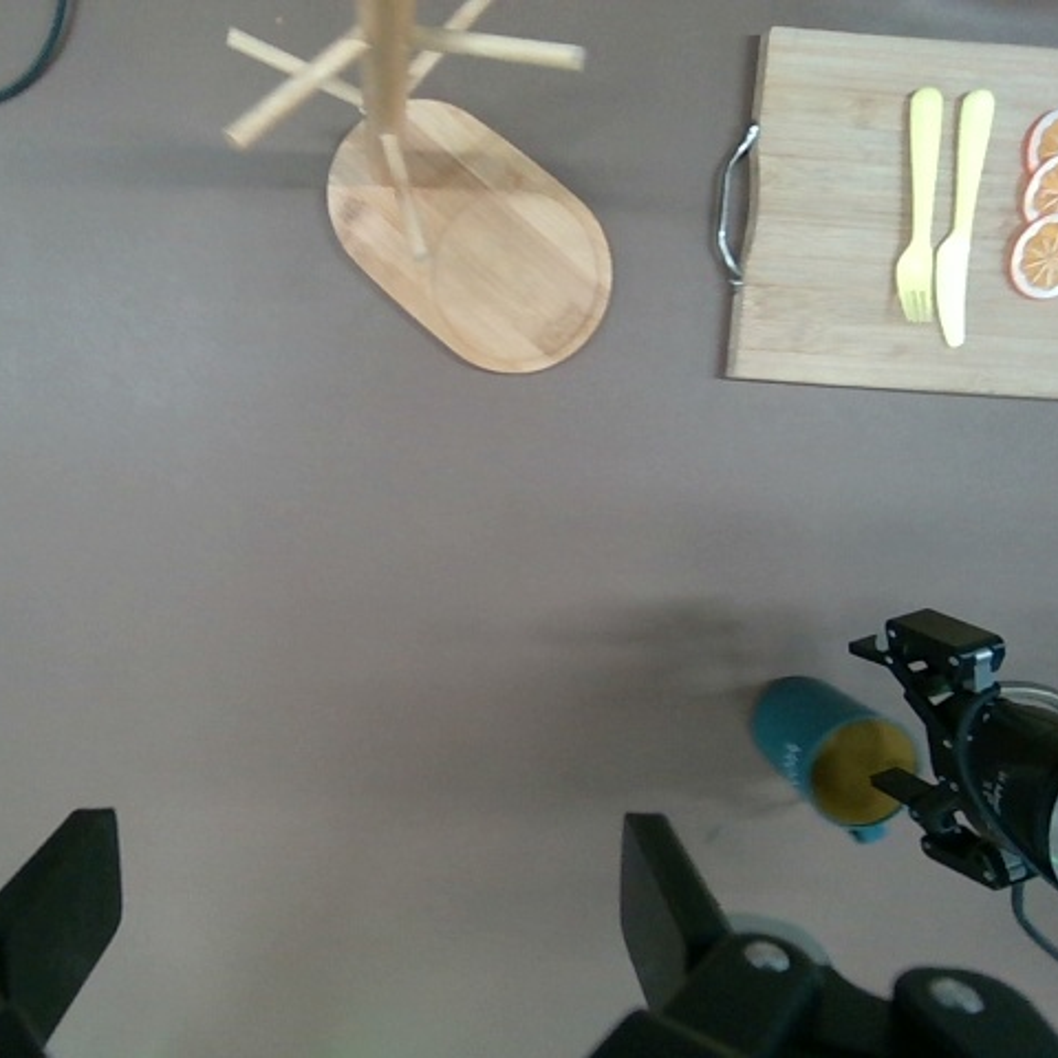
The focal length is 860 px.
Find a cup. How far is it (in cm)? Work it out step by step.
Pixel: (816, 732)
Edges: (802, 795), (862, 705)
Span in the image = sqrt((862 - 802)^2 + (795 - 705)^2) = 108 px
Actual span ≈ 7.3 cm
Distance = focal length * actual span / span in the image = 860 * 7.3 / 108 = 58.1 cm
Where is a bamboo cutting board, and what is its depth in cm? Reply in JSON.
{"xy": [816, 318], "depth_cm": 61.2}
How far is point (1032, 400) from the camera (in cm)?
64.2
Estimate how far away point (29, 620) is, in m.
0.64
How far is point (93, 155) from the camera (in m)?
0.59
